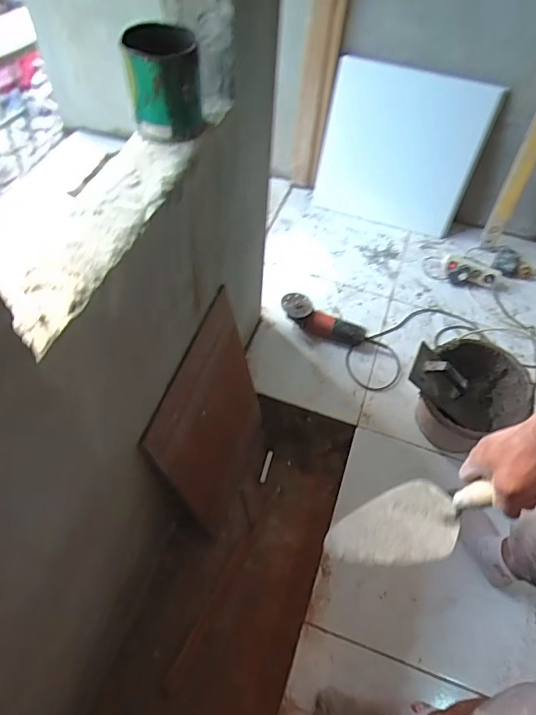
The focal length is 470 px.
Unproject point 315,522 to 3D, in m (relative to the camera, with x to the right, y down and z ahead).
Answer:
(0.118, 0.410, 1.162)

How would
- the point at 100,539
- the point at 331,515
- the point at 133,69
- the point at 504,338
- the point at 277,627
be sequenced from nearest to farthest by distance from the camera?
the point at 133,69, the point at 100,539, the point at 277,627, the point at 331,515, the point at 504,338

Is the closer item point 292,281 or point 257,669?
point 257,669

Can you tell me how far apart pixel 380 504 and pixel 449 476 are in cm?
69.0

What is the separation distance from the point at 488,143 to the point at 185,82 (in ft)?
4.517

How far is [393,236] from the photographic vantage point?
178.4 centimetres

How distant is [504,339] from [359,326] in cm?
47.7

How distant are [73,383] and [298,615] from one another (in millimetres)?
815

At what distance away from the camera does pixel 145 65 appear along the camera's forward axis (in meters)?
0.580

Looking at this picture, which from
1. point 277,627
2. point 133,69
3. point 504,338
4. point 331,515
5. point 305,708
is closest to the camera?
point 133,69

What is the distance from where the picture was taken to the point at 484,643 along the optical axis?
100.5 centimetres

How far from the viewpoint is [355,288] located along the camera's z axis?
1.601 m

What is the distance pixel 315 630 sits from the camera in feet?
3.256

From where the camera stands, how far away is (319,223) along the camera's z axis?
1808 mm

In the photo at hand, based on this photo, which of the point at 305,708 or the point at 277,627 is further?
the point at 277,627

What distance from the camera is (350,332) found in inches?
55.95

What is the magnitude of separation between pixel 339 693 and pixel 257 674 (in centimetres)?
17.1

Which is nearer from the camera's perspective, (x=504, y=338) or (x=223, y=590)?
(x=223, y=590)

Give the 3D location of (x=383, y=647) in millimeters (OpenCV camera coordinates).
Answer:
(245, 615, 988)

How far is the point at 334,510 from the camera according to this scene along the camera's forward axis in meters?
1.189

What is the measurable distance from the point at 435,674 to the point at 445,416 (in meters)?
0.540

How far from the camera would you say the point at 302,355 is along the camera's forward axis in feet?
4.691

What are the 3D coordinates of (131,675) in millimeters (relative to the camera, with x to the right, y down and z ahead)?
(-278, 646, 947)
